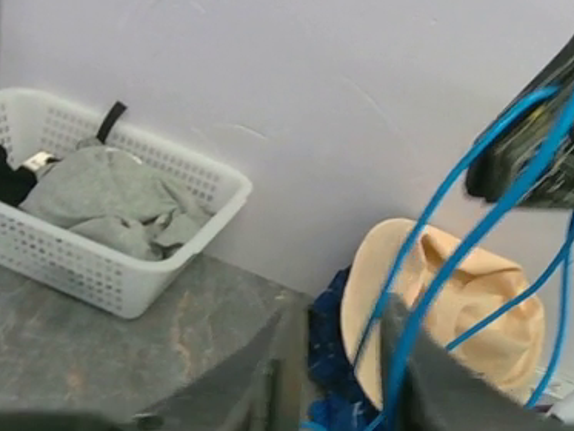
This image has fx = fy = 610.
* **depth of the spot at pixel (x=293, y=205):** 0.795m
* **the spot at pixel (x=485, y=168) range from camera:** 0.127m
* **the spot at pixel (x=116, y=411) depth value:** 0.554m
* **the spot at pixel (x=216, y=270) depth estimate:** 0.782m
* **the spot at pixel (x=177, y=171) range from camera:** 0.800m
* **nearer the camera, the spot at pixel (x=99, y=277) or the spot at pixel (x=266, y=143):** The spot at pixel (x=99, y=277)
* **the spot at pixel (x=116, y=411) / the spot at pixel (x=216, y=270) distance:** 0.260m
